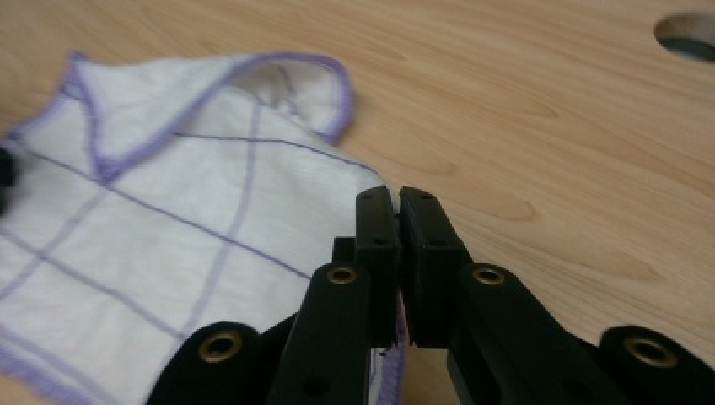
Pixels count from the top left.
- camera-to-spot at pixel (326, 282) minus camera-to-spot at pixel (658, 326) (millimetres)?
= -68
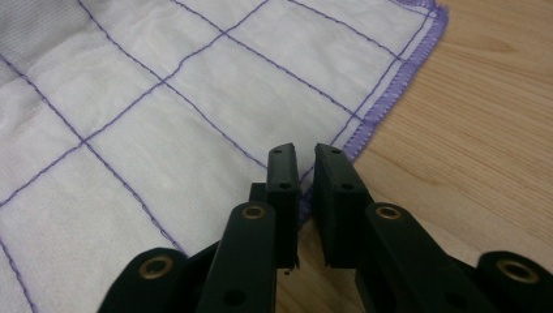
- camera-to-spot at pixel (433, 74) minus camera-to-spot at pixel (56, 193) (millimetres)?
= 23
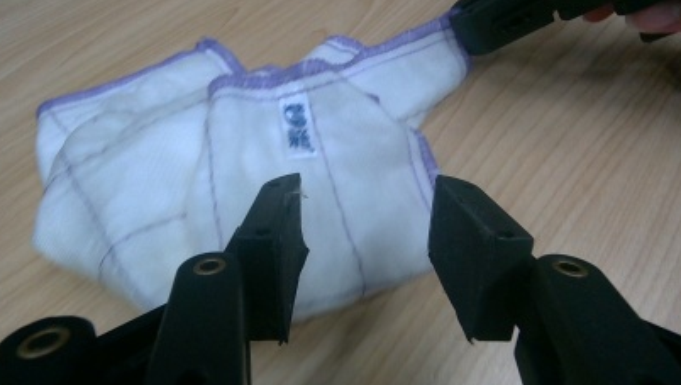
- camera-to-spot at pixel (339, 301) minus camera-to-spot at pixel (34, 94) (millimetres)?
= -85
